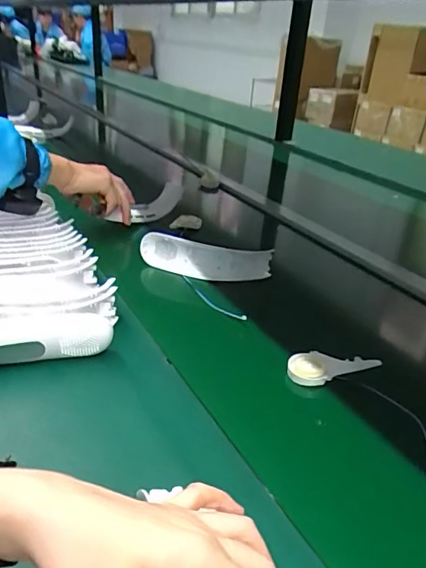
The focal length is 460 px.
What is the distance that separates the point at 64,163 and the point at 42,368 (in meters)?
0.391

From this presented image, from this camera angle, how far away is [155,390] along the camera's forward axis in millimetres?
454

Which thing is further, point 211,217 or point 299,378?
point 211,217

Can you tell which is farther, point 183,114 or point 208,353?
point 183,114

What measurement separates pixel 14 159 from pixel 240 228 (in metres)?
0.594

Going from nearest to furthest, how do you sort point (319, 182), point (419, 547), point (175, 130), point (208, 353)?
point (419, 547) → point (208, 353) → point (319, 182) → point (175, 130)

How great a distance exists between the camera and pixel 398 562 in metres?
0.344

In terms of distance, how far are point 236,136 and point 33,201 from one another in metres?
1.356

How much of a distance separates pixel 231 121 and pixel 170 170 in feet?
2.051

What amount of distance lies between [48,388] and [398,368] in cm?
92.0

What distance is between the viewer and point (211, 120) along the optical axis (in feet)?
6.929

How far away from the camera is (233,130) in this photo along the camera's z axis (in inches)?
75.35

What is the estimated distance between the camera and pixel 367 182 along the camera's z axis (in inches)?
49.08

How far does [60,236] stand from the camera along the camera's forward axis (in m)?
0.673

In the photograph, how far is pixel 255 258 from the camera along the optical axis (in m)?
0.688

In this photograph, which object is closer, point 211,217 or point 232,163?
point 211,217

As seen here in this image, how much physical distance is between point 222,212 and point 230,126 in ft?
3.101

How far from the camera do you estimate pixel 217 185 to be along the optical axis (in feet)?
3.725

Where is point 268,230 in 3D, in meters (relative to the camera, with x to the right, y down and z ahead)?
(0.124, -0.117, 1.037)

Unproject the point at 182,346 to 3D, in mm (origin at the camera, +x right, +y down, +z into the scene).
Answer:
(-46, 95, 695)

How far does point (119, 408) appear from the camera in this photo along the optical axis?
43.2cm

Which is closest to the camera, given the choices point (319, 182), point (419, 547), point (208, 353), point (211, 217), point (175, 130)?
point (419, 547)

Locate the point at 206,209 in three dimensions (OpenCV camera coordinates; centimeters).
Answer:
(-1.7, -18.7, 117.9)
